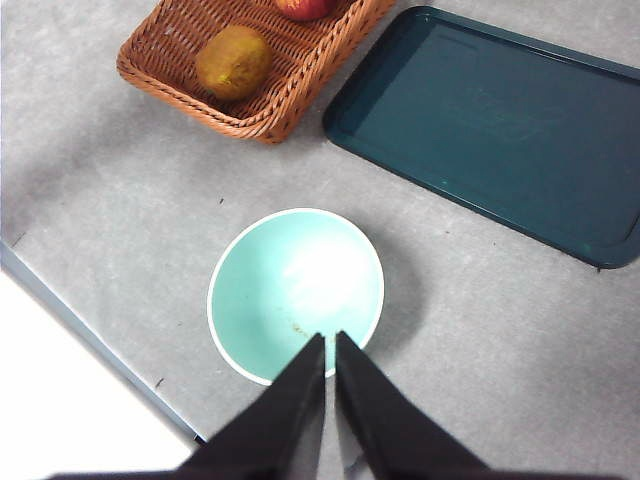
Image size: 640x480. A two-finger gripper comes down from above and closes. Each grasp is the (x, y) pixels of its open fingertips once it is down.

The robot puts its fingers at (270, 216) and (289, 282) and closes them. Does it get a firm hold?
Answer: Yes

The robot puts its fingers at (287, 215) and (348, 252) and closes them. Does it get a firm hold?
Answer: No

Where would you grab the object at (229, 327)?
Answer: [[290, 202], [303, 275]]

